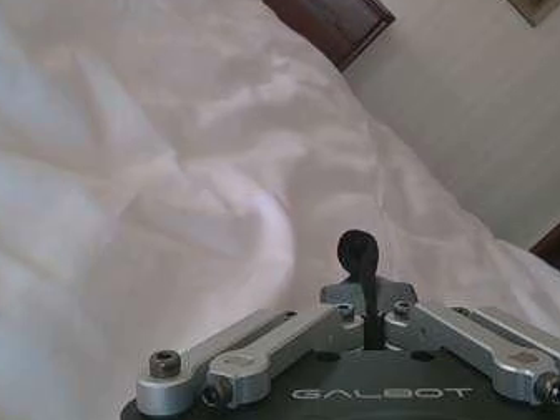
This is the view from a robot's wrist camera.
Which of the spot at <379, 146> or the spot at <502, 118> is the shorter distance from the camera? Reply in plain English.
Comparing how far the spot at <379, 146> and the spot at <502, 118> are from the camera, the nearer is the spot at <379, 146>.
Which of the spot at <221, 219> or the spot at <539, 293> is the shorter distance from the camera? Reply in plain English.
Comparing how far the spot at <221, 219> and the spot at <539, 293> are from the camera, the nearer is the spot at <221, 219>.
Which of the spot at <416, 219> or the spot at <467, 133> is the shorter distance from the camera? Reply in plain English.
Comparing how far the spot at <416, 219> and the spot at <467, 133> are from the camera, the nearer is the spot at <416, 219>.
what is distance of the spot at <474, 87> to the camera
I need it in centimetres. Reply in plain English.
Looking through the camera, the spot at <474, 87> is about 345.7 centimetres away.
